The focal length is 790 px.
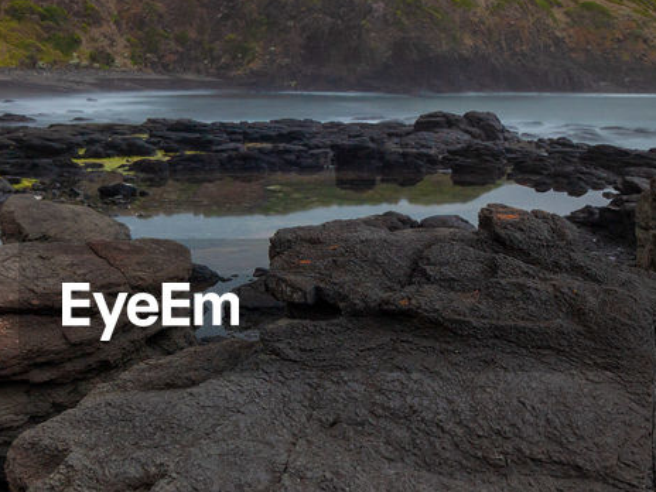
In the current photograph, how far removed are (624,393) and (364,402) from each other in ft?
5.71

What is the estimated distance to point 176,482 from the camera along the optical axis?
4.42 m

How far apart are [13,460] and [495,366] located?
3.32 meters

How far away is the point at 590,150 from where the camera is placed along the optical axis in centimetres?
3789

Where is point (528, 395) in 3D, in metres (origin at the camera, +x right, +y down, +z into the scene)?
(1.30, 0.99, 5.16)

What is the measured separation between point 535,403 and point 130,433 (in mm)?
2624

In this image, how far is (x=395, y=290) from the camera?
20.8ft

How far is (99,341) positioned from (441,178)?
26.6 meters

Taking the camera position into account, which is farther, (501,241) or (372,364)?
(501,241)

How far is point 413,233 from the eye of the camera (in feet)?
24.8

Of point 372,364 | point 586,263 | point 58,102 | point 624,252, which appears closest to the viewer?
point 372,364

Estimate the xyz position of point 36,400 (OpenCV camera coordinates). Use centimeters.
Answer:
(-318, 169, 828)

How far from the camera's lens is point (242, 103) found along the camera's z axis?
7087 cm

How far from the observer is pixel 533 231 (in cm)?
690

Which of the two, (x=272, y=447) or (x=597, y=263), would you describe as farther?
(x=597, y=263)

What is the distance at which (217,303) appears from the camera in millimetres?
14164

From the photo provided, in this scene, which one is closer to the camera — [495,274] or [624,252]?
[495,274]

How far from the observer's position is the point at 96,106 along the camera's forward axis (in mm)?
60513

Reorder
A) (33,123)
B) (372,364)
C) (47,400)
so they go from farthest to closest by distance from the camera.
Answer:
(33,123)
(47,400)
(372,364)

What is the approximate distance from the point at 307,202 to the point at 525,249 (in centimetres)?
2035

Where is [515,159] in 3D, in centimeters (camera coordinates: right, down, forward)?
(855, -388, 3720)

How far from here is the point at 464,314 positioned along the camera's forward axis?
5882mm

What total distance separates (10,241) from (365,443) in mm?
8268
